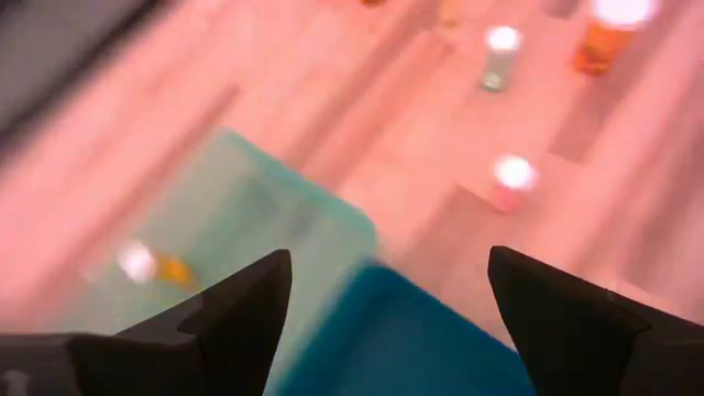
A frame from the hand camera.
Relative to my gripper, is the dark blue bin at (x=407, y=341) on the left or the right? Answer in JSON.
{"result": "right"}
Robot, how far forward along the gripper's pointing direction is the dark blue bin at (x=407, y=341) from your fingertips? Give it in inches. Answer in JSON.
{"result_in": 5.6}
Going by the picture from the wrist, should the gripper shift up or shift down to point at the dark blue bin at (x=407, y=341)? Answer in JSON.
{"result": "down"}
